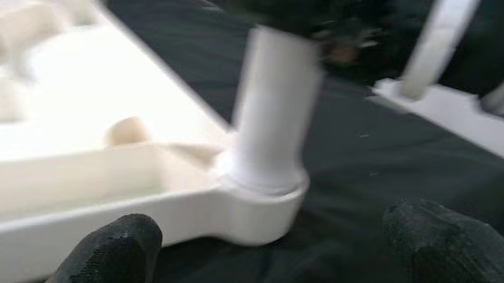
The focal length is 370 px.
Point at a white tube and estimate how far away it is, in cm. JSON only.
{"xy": [281, 81], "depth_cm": 20.1}
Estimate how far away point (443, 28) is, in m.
0.13
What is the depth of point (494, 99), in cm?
14.9
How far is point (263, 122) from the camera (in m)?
0.22
